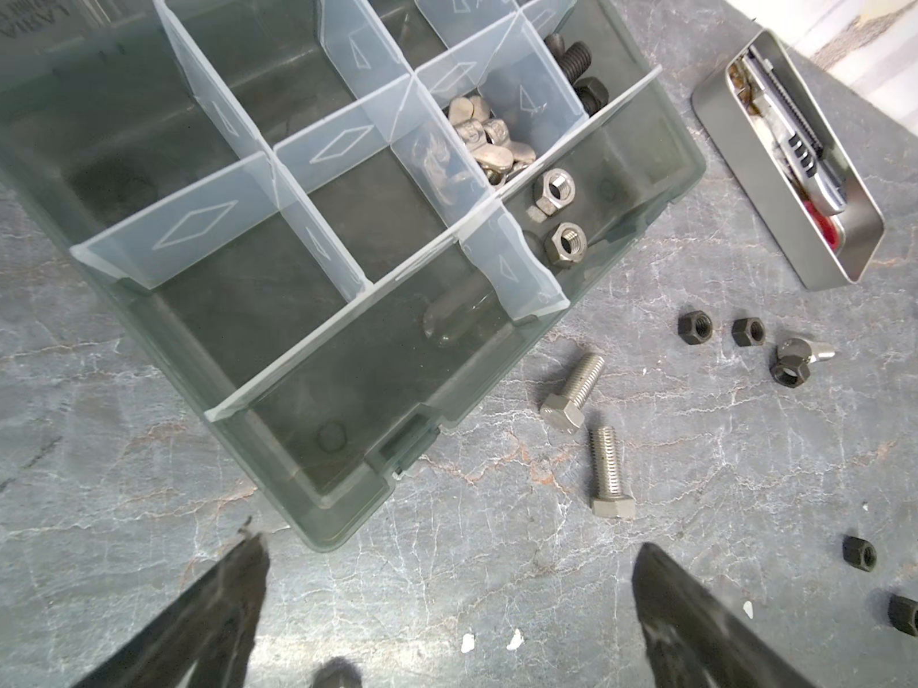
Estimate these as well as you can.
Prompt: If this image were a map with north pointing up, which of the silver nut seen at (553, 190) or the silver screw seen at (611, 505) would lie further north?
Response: The silver nut.

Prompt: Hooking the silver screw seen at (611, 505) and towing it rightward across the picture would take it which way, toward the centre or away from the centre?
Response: Away from the centre.

